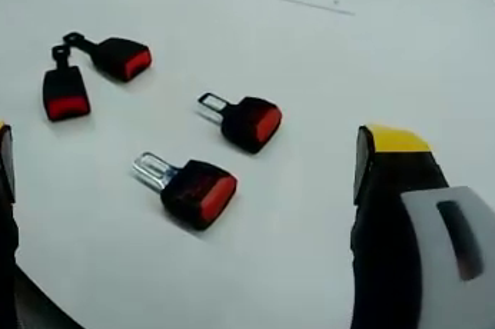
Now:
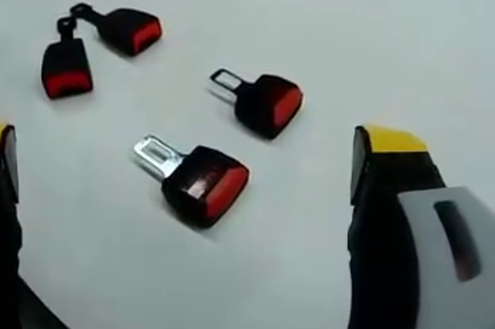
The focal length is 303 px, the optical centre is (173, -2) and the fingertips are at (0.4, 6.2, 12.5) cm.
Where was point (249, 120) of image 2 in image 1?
[234, 137]
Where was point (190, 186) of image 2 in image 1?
[185, 194]
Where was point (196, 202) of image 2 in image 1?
[192, 207]
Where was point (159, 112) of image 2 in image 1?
[152, 132]
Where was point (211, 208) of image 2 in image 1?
[204, 212]
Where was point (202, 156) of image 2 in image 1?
[195, 169]
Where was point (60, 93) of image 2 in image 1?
[60, 116]
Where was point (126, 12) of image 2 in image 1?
[117, 41]
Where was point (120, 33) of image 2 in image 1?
[113, 61]
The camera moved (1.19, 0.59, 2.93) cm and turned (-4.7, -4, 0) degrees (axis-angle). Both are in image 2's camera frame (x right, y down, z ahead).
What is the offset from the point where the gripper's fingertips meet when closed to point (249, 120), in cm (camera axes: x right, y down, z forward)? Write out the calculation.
Same point in image 1: (234, 137)
Lens distortion: too large to triangulate
Estimated depth ≈ 23.7 cm
Right of the camera ≈ 6.4 cm
Down from the camera ≈ 10.4 cm
From the fingertips = (right, down, depth) - fingertips = (6.4, 10.4, 23.7) - (0.4, 6.2, 12.5) = (6.0, 4.2, 11.2) cm
If I closed now, would that point be between the fingertips? no
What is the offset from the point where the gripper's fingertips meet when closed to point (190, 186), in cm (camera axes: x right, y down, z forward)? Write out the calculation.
Same point in image 1: (185, 194)
Lens distortion: too large to triangulate
Estimated depth ≈ 17.2 cm
Right of the camera ≈ 1.1 cm
Down from the camera ≈ 12.5 cm
From the fingertips = (right, down, depth) - fingertips = (1.1, 12.5, 17.2) - (0.4, 6.2, 12.5) = (0.7, 6.3, 4.7) cm
If I closed now, would that point be between the fingertips? no
